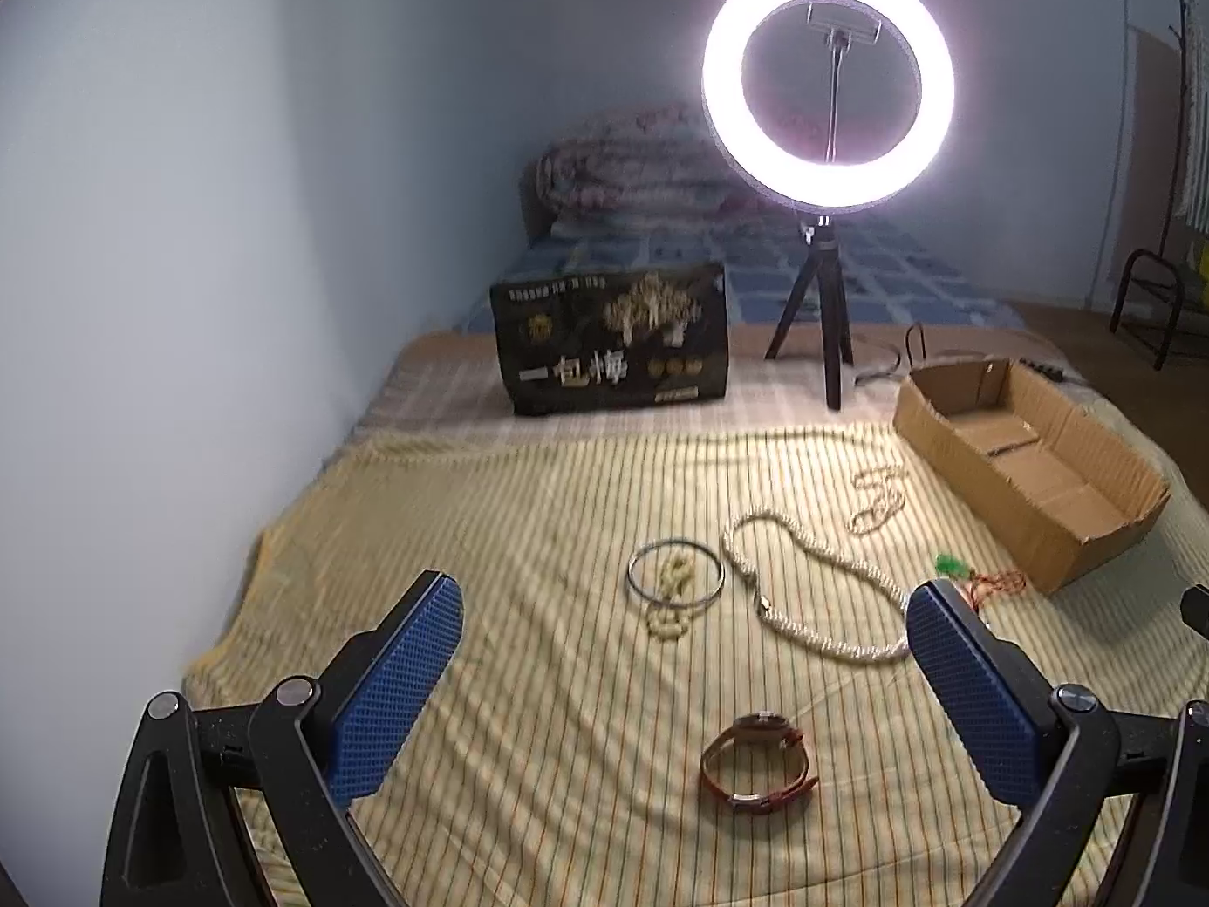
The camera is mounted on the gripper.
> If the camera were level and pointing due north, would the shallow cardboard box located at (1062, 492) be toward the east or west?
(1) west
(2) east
2
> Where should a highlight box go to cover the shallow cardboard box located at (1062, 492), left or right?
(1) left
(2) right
2
